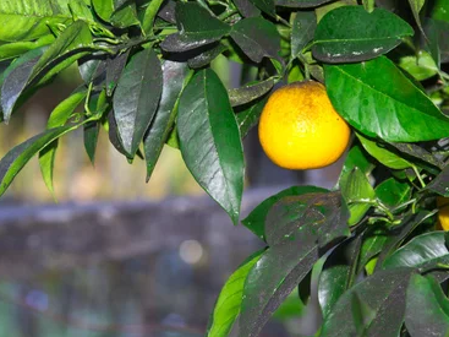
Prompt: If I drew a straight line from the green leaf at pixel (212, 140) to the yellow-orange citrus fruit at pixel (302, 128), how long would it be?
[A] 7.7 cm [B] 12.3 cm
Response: [A]

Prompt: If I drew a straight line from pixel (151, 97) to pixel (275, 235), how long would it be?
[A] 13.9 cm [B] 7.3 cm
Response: [A]

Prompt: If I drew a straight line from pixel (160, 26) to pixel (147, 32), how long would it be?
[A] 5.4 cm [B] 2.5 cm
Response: [B]

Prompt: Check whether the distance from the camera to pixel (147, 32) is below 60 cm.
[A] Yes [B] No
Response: [B]

